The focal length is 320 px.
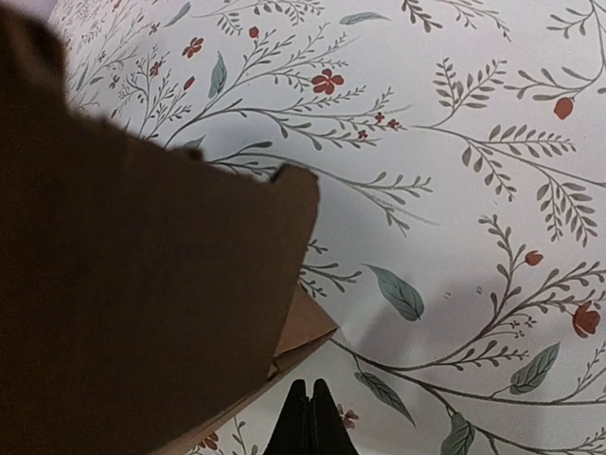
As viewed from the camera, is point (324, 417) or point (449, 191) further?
point (449, 191)

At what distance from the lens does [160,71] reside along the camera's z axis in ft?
0.620

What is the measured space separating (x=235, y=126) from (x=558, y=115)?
14.5 centimetres

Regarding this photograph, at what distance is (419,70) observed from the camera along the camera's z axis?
11.8cm

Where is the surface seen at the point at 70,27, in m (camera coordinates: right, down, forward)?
(-0.340, -0.288, 0.321)

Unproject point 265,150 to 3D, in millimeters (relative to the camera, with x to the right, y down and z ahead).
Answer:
(-18, -34, 143)

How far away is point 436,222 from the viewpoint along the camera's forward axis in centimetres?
11.0

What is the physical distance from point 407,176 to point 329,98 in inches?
1.95

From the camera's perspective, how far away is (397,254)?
0.376 feet

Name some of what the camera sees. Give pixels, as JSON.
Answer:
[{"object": "paper box", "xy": [141, 284]}]

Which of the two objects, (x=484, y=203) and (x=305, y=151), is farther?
(x=305, y=151)

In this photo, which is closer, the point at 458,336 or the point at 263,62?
the point at 458,336

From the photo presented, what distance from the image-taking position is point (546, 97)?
9.5cm

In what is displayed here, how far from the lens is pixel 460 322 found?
0.334 feet

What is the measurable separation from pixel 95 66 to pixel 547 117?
0.351 m

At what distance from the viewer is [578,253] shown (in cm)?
8.6

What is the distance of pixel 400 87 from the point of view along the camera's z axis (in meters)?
0.121

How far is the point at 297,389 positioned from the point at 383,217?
68mm
